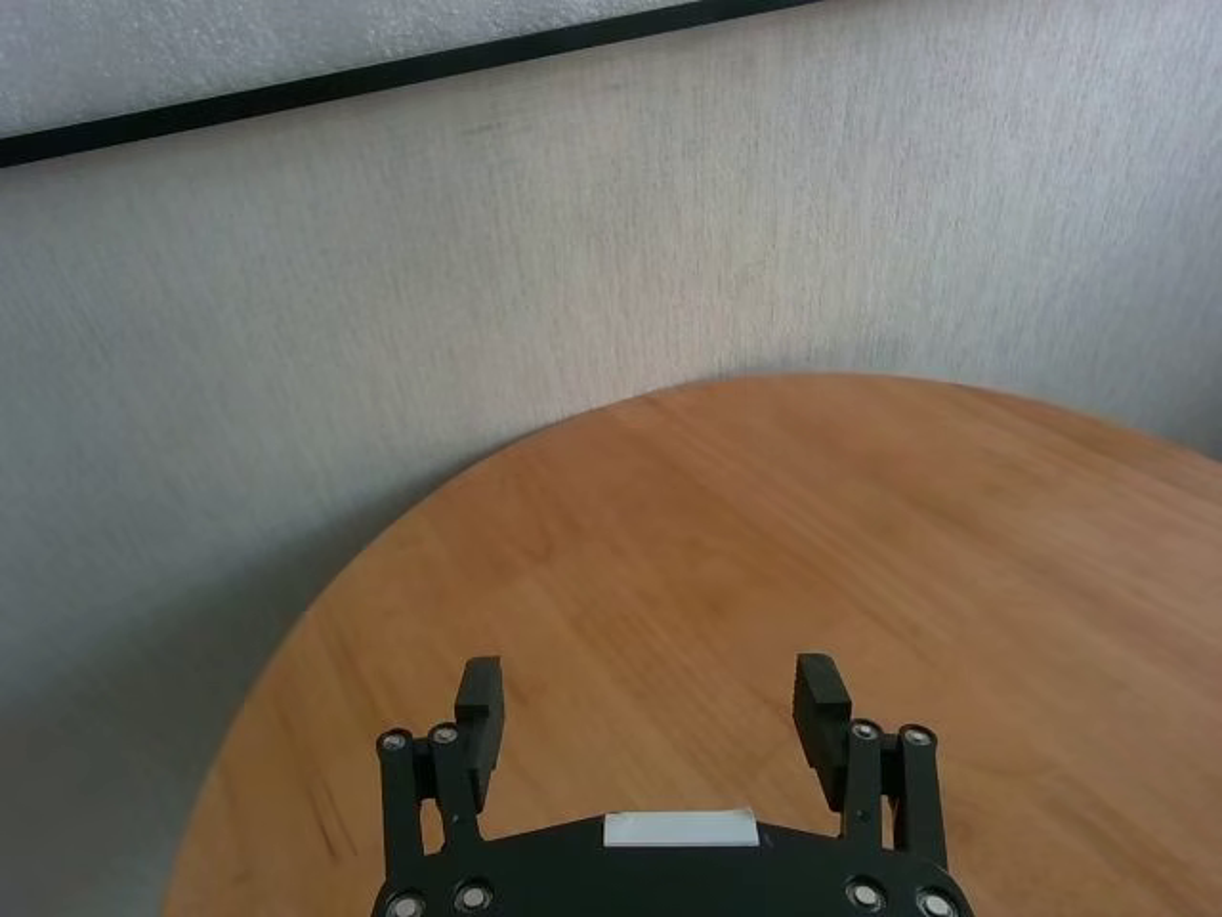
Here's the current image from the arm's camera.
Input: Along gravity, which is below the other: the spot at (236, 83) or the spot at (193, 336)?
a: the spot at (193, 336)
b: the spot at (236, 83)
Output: a: the spot at (193, 336)
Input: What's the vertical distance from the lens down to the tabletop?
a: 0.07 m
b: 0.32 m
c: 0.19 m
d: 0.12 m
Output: b: 0.32 m
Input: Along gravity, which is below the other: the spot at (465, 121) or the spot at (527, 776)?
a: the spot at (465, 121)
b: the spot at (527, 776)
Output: b: the spot at (527, 776)
